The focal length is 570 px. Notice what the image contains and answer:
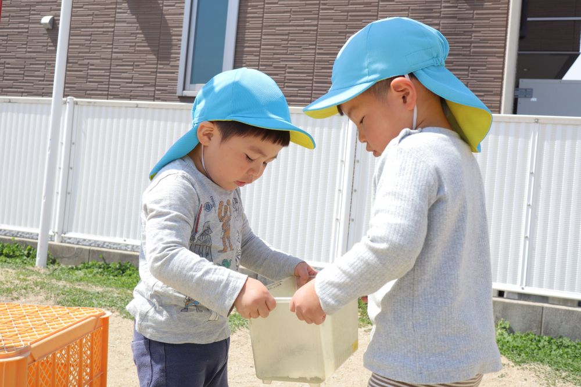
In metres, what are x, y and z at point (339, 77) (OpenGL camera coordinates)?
(0.14, 0.33, -1.59)

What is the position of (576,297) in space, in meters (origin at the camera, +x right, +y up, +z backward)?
(2.34, -0.85, -4.65)

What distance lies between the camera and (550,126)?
15.8 feet

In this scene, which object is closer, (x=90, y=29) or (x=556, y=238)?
(x=556, y=238)

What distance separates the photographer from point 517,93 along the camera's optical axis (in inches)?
267

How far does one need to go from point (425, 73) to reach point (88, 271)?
527cm

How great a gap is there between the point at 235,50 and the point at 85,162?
7.39ft

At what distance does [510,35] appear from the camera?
5914mm

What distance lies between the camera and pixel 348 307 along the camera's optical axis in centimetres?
174

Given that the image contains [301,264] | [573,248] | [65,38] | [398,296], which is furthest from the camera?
[65,38]

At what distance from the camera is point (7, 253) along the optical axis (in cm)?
657

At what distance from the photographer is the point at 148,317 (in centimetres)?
173

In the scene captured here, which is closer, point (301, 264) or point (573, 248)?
point (301, 264)

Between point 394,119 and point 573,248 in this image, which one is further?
point 573,248

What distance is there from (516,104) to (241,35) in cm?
347

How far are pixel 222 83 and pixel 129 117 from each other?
4.72 m

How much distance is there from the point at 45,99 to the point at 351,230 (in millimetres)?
3940

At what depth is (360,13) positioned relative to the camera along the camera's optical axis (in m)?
6.53

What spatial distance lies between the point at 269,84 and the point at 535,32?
853 centimetres

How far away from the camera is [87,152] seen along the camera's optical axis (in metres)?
6.49

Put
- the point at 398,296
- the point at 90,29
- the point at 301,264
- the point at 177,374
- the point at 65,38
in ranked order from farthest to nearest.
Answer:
1. the point at 90,29
2. the point at 65,38
3. the point at 301,264
4. the point at 177,374
5. the point at 398,296

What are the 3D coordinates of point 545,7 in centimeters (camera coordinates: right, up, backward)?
(371, 272, -825)

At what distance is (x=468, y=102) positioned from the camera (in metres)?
1.50
